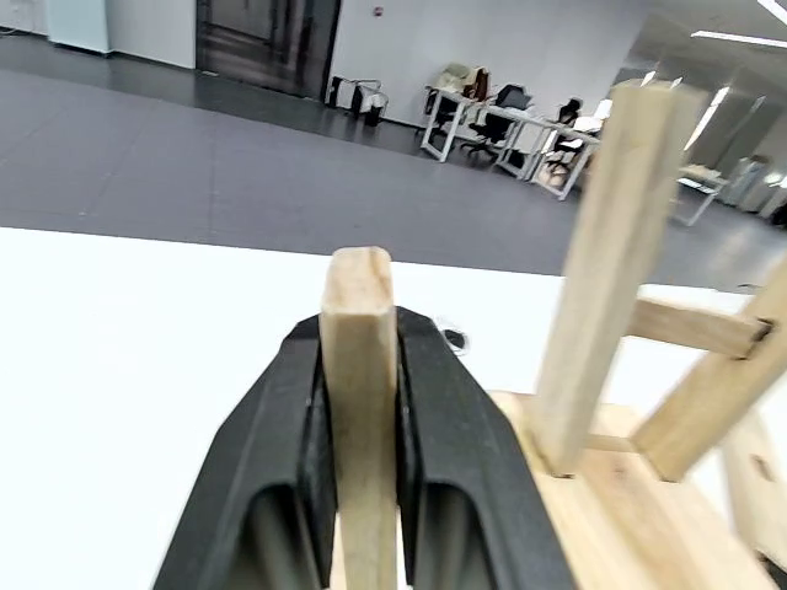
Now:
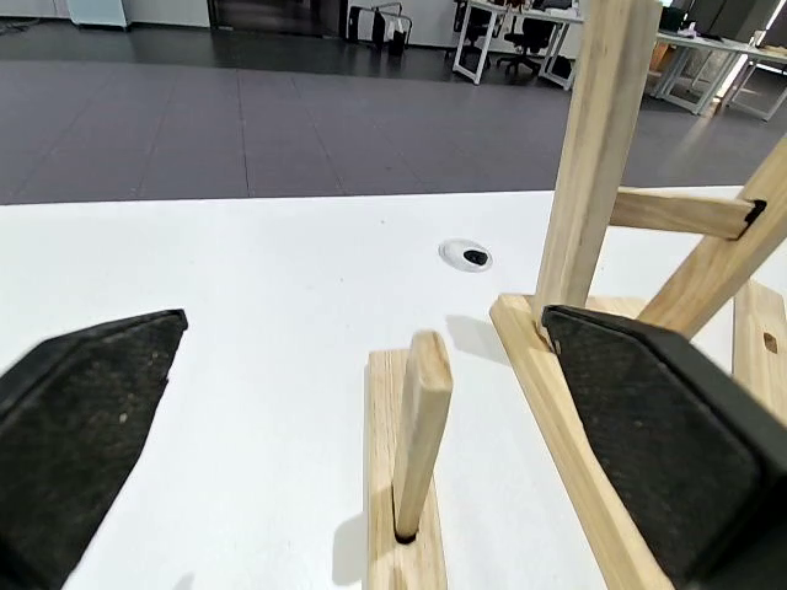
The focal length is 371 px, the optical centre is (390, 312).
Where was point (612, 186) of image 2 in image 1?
[632, 291]
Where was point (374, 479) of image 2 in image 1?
out of view
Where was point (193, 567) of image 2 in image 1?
out of view
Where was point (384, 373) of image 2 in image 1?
hidden
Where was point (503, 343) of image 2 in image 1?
hidden
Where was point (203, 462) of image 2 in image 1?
out of view
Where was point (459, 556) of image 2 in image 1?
out of view
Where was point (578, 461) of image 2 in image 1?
out of view
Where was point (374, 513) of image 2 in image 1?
out of view
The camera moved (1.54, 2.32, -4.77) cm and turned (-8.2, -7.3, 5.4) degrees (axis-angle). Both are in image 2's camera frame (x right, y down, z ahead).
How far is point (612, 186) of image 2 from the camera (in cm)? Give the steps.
In image 1: (632, 291)
Lens distortion: small
With the camera's turn undone = (632, 291) rotated by (8.2, 7.3, -5.4) degrees = (707, 204)
Disparity in x = 707 − 612 = 95 px
Pixels from centre = 707 − 390 = 317 px
Depth = (focal length × move right − pixels from centre × move ahead) ÷ disparity = (371 × 1.54 − 317 × (-4.77)) ÷ 95 = (571.34 − (-1512.09)) ÷ 95 = 2083.43 ÷ 95 = 21.9 cm
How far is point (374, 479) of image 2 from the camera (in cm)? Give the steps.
In image 1: out of view, so can't triangulate
Estimated depth ≈ 21.6 cm
